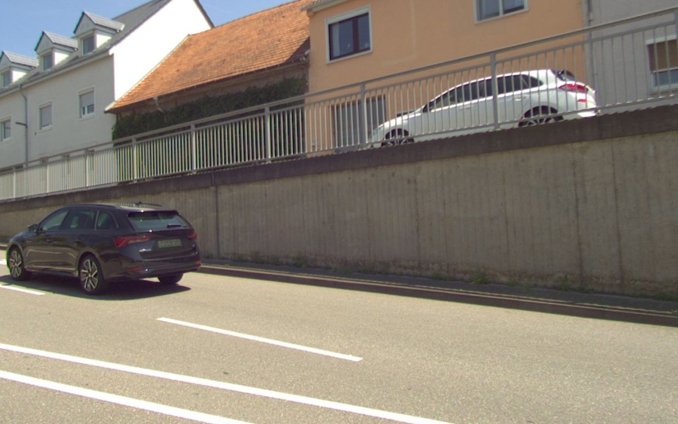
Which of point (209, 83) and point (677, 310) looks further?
point (209, 83)

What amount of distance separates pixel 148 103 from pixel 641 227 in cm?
2061

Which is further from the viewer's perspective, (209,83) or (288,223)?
(209,83)

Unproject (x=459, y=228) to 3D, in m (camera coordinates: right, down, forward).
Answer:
(1.96, 0.26, 9.58)

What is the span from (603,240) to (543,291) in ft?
3.52

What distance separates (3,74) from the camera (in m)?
31.5

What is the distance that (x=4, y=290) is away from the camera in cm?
903

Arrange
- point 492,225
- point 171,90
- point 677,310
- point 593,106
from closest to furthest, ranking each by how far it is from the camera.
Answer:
point 677,310 → point 492,225 → point 593,106 → point 171,90

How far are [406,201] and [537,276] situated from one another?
2425 mm

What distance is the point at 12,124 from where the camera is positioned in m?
30.8

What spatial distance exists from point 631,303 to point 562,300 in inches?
31.3

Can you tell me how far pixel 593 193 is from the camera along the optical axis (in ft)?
27.9

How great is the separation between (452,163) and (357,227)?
6.98 ft

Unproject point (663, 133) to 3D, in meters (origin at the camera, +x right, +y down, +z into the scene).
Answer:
(4.27, -1.03, 8.07)

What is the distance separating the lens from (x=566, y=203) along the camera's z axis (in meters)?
8.71

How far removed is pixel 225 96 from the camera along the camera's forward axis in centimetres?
2195

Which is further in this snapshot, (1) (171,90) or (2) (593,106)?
(1) (171,90)

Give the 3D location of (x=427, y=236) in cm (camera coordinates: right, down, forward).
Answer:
(148, 41, 989)

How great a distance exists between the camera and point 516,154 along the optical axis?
9.06 meters

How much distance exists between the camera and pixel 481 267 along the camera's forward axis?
370 inches

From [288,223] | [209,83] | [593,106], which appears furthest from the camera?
[209,83]

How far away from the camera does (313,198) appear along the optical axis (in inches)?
442

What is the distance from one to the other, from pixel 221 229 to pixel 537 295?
179 inches
